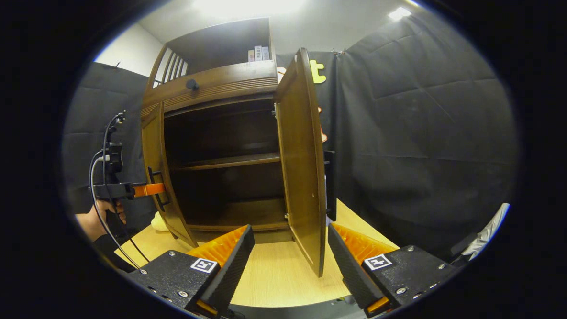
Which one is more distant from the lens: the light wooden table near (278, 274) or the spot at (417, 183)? the spot at (417, 183)
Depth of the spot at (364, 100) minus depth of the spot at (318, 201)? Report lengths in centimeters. 53.7 cm
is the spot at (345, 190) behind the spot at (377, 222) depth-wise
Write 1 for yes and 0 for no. 1
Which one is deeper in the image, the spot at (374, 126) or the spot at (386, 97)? the spot at (374, 126)
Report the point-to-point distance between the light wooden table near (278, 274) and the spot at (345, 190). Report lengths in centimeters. 78.3 cm
